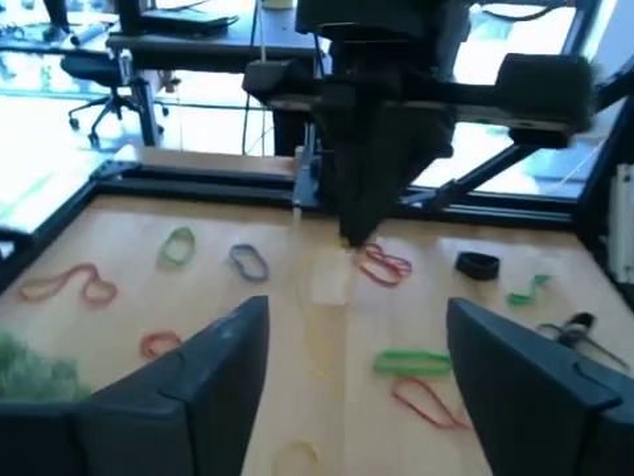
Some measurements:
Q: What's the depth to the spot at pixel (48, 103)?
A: 351.2 cm
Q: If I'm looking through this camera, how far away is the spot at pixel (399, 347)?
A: 43.4 cm
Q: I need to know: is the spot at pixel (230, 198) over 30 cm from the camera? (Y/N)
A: Y
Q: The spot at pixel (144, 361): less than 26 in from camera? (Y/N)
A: Y
